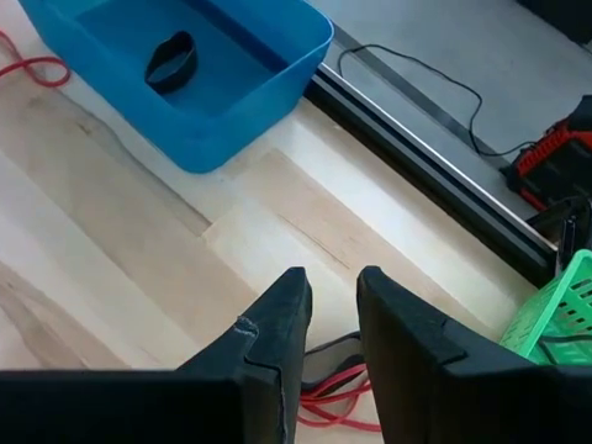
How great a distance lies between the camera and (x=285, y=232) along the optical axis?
10.17 inches

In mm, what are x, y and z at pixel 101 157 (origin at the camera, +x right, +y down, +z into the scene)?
(-123, -41, 254)

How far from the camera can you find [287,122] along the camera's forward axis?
11.71 inches

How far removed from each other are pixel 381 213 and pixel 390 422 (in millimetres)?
208

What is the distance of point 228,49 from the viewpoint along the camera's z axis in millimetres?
312

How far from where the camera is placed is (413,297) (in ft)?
0.280

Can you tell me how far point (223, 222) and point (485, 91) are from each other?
1744mm

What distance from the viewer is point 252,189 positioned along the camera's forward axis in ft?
0.876

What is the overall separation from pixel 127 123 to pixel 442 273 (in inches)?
9.20

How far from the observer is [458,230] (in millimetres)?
287

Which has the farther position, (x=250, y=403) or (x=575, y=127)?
(x=575, y=127)

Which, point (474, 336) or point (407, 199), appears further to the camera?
point (407, 199)

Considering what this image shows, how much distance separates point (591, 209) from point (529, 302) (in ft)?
0.264

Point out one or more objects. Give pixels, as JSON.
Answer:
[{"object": "red-brown rubber band", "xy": [321, 370]}]

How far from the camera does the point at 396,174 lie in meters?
0.298

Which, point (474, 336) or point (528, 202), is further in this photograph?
point (528, 202)

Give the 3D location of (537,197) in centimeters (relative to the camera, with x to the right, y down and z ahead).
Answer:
(85.0, -8.5, 139.6)

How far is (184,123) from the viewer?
0.207 metres
